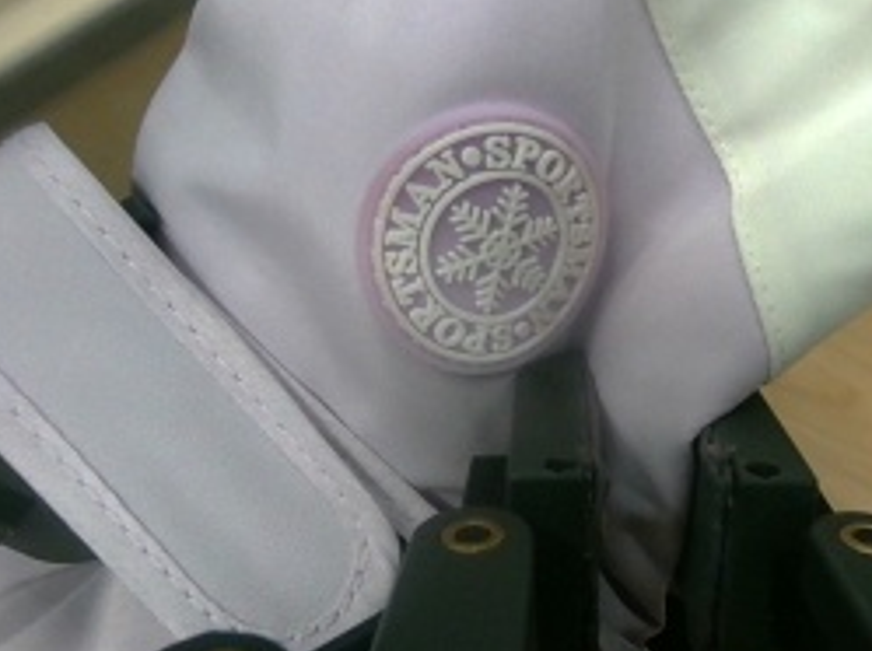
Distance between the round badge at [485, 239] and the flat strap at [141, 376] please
40 mm.
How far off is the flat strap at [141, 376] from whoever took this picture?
82 mm.
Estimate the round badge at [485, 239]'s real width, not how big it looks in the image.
25 mm.
